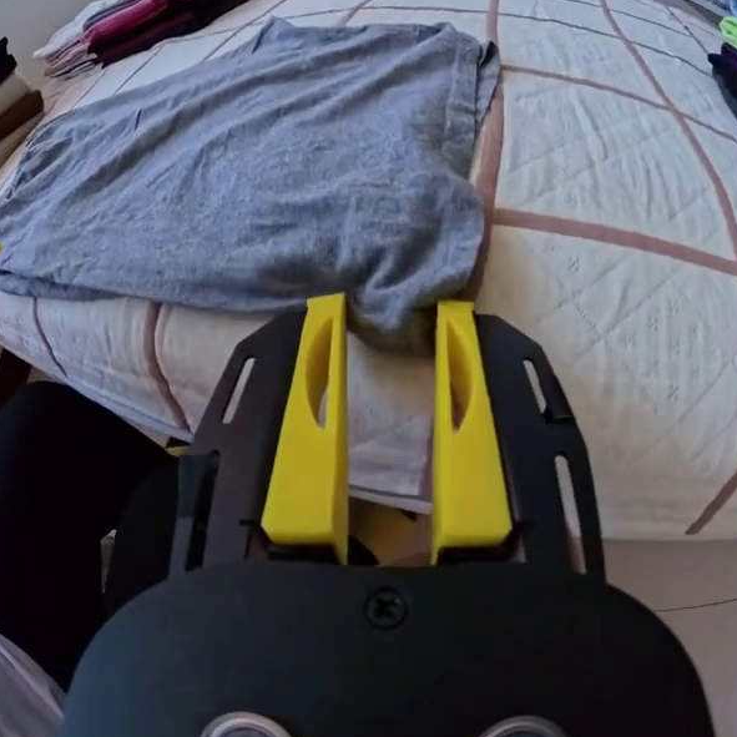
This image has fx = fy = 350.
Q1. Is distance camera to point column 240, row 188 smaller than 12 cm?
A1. Nope

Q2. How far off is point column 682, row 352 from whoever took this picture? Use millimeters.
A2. About 134 mm

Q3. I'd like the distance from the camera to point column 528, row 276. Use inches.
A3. About 6.2 in

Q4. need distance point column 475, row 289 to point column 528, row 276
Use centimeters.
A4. About 2.9 cm

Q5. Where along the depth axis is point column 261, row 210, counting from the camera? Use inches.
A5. About 7.1 in

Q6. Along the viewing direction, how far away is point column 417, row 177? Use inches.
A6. About 6.3 in

